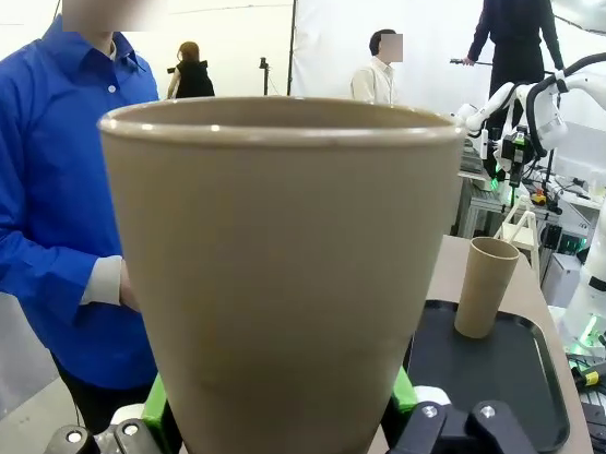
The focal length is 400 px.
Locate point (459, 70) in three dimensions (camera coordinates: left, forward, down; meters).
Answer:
(-1.285, 2.896, -1.274)

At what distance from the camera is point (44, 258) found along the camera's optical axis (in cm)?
50.4

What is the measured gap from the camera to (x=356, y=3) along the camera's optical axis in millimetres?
2768

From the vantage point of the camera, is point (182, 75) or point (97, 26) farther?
point (182, 75)

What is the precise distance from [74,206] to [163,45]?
524.4 centimetres

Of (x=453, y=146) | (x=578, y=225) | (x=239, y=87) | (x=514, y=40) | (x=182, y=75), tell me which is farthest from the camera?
(x=239, y=87)

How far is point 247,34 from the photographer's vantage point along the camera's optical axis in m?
4.869

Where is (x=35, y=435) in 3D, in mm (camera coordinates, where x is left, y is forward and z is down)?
(1030, 1131, 817)

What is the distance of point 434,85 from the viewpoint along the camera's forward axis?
9.804 feet

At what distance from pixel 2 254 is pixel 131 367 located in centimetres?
31.2

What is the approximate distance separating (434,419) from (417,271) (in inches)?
1.80

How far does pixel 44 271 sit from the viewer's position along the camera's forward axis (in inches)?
19.39

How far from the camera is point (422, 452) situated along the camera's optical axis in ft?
0.253

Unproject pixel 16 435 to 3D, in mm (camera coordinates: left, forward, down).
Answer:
(1112, 1101, 825)

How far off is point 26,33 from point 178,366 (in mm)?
5034

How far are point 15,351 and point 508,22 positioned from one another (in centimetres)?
322.6

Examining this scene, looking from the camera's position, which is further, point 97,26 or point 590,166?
point 590,166

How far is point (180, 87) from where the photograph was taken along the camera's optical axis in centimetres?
374.4

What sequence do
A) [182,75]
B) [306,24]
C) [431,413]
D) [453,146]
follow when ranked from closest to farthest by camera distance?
[453,146] < [431,413] < [306,24] < [182,75]

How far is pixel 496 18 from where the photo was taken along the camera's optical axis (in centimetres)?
193.0

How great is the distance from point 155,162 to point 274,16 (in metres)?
5.517

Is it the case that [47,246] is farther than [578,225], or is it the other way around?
[578,225]

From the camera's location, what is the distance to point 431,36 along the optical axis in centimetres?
287.3
